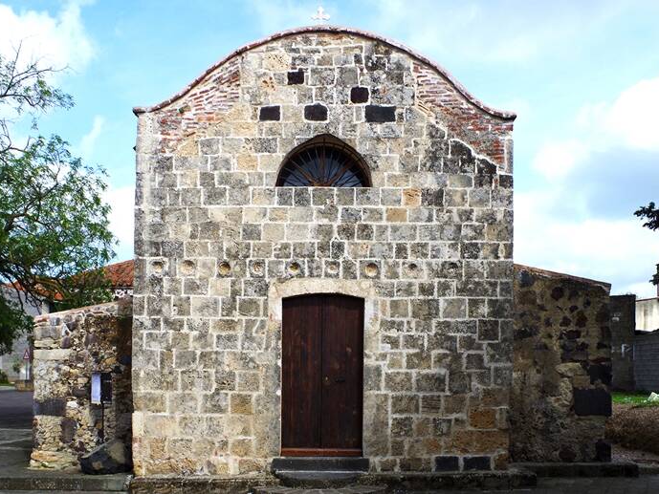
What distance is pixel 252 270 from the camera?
10.2 metres

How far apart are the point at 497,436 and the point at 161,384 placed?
453cm

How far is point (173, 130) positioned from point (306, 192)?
203cm

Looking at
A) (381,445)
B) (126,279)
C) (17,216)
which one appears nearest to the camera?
(381,445)

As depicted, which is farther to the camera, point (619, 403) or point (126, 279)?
point (126, 279)

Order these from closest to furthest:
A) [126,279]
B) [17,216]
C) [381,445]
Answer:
[381,445], [17,216], [126,279]

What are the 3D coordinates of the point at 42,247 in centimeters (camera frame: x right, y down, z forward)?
(-569, 2, 1498)

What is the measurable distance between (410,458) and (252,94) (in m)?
5.36

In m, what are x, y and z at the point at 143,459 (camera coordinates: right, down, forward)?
(-2.45, 2.80, 9.98)

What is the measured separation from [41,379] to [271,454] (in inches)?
144

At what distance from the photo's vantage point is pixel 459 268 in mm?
10272

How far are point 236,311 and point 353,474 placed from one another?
8.59 ft

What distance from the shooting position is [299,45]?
34.5 feet

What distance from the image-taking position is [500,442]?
1010cm

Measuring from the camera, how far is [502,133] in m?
10.5

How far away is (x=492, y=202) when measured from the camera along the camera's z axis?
10.4 m

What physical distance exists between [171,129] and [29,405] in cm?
1940

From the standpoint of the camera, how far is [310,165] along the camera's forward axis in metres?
10.6

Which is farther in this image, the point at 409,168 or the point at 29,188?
the point at 29,188

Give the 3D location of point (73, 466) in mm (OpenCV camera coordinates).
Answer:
(-3678, 3156, 10847)

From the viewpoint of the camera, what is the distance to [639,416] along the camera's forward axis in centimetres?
1378

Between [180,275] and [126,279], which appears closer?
[180,275]

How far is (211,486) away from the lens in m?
9.77
